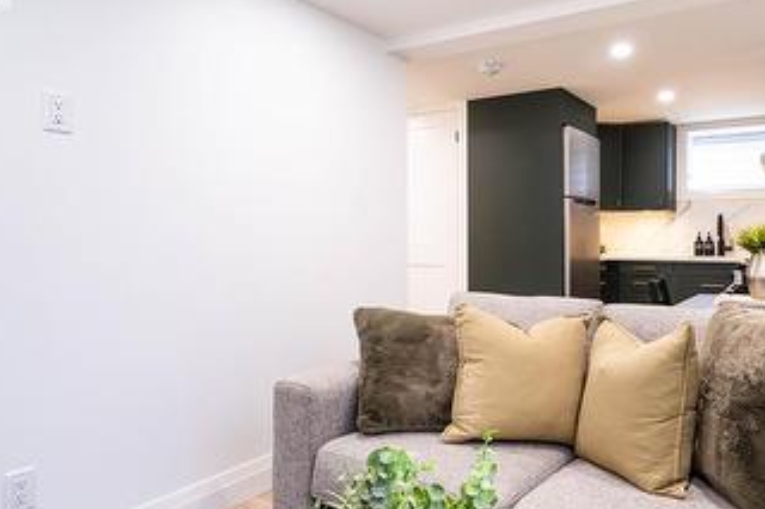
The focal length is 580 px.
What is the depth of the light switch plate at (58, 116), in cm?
194.3
